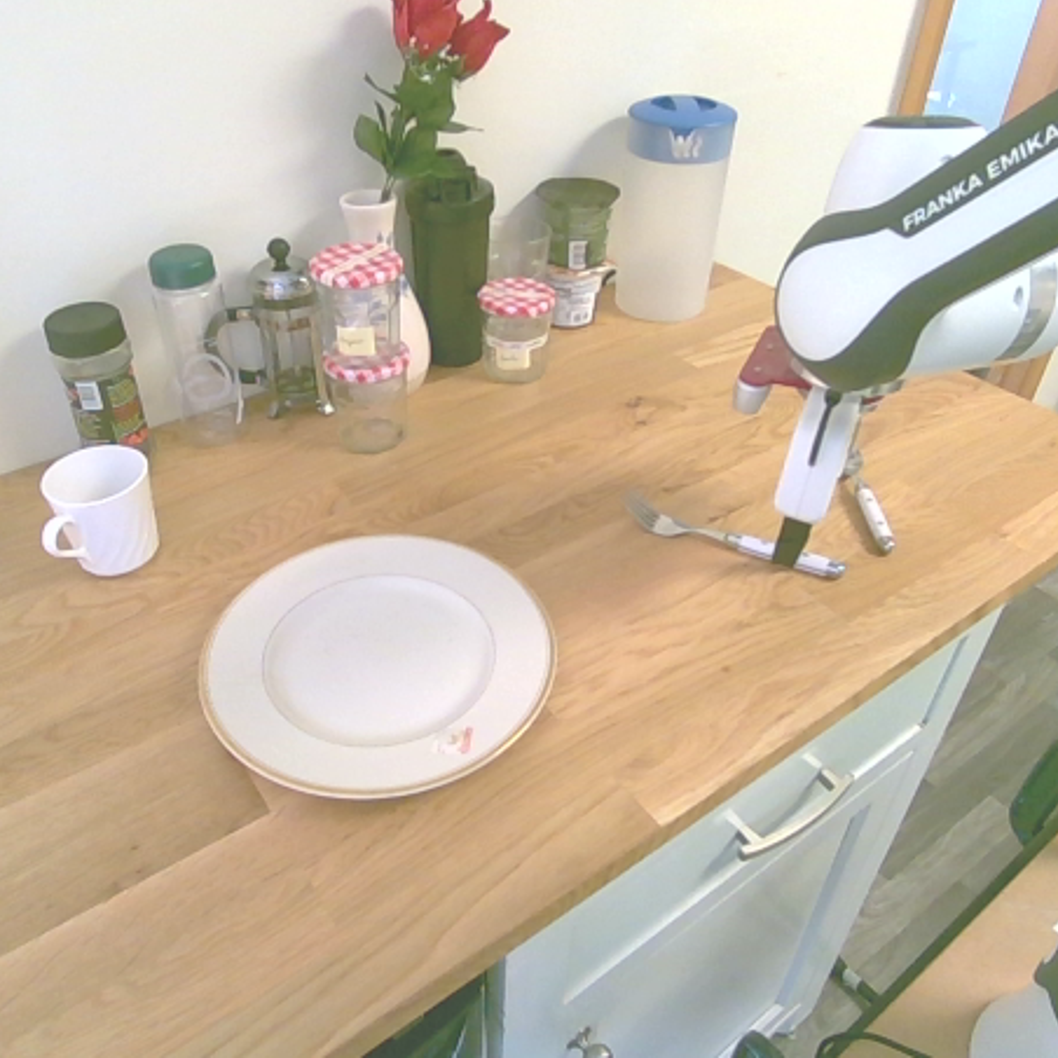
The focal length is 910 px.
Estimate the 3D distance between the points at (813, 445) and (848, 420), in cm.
3.4
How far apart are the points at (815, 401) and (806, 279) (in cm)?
14.8
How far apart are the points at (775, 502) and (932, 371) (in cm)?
15.0
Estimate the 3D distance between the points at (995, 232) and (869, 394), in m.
0.225
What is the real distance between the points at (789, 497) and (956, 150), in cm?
23.2
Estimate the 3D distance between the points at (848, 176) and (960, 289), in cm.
17.4
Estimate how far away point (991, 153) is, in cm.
41.3
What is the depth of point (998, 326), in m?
0.499
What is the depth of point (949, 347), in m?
0.497
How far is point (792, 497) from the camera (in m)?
0.628
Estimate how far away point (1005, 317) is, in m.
0.498
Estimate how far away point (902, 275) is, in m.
0.459
